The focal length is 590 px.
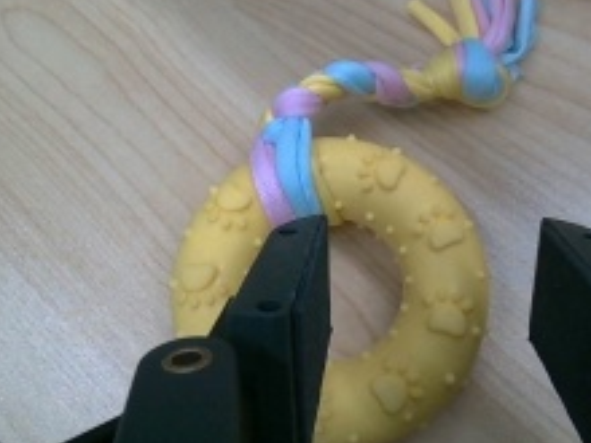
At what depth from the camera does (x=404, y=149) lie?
0.490ft

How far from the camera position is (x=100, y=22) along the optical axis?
0.178 metres

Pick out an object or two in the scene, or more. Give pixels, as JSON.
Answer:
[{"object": "pastel braided cord", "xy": [396, 84]}, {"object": "yellow ring toy", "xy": [342, 312]}]

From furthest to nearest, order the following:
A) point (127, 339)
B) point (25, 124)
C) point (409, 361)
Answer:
point (25, 124) → point (127, 339) → point (409, 361)

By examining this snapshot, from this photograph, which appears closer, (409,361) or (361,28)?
(409,361)

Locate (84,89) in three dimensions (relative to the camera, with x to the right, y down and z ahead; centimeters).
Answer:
(-5.6, -3.6, 17.1)

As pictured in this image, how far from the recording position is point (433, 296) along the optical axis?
0.379ft

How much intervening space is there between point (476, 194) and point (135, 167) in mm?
88

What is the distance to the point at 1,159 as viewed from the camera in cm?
16.8

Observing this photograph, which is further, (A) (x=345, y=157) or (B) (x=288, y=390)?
(A) (x=345, y=157)

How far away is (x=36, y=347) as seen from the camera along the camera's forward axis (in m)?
0.148

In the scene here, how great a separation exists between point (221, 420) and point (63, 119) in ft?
0.425

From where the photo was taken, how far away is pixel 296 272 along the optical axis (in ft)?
0.275

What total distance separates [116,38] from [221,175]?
0.177 ft

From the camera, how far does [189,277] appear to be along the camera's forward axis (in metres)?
0.125

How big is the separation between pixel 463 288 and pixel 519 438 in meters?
0.039

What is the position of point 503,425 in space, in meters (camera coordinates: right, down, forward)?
(0.046, 0.046, 0.123)

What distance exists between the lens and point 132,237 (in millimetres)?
154
